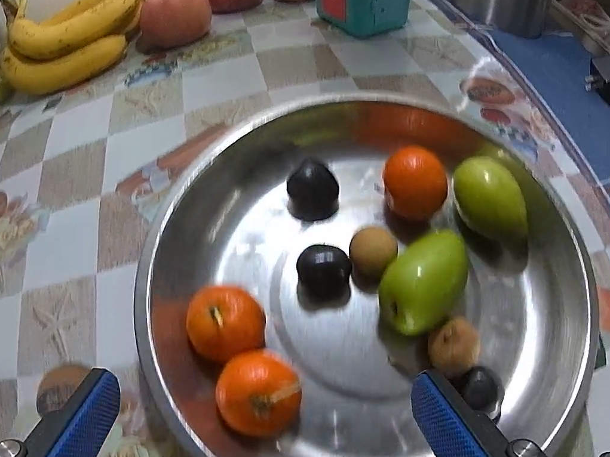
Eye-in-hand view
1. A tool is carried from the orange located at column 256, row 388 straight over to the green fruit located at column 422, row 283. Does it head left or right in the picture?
right
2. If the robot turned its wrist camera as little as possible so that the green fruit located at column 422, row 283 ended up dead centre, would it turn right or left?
right
